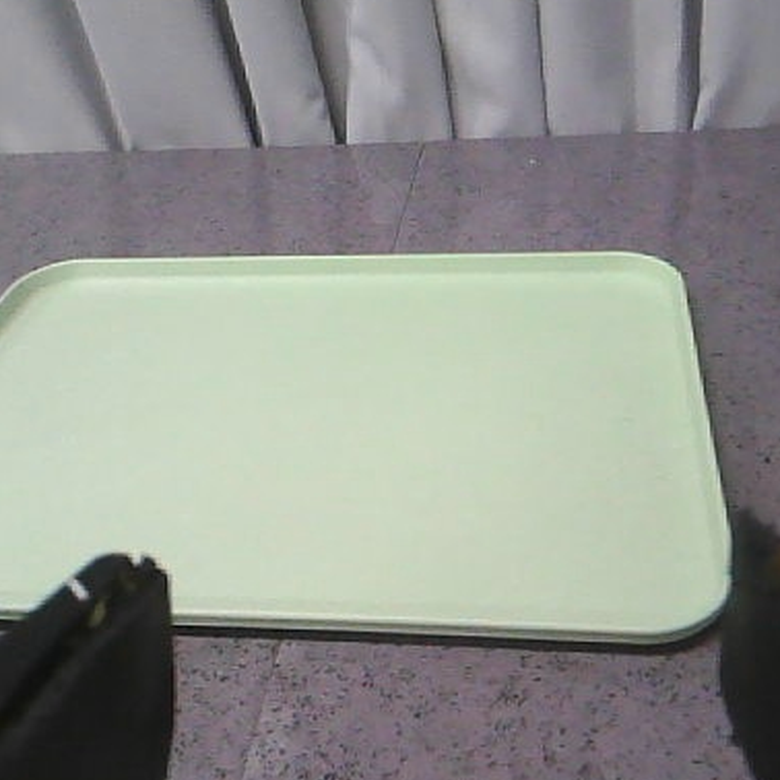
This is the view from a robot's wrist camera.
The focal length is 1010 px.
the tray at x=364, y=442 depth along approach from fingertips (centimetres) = 31
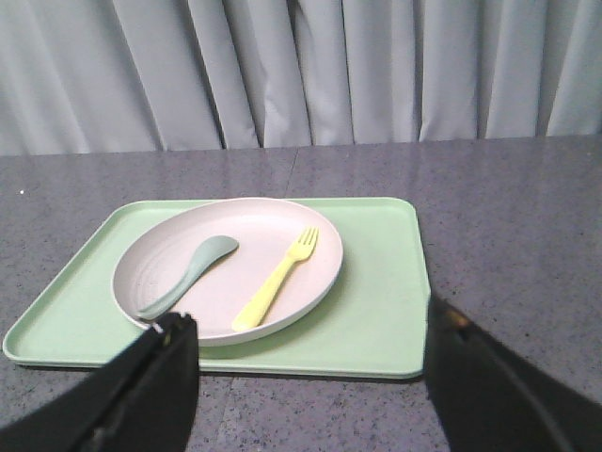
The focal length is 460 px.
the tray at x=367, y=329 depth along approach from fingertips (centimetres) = 24
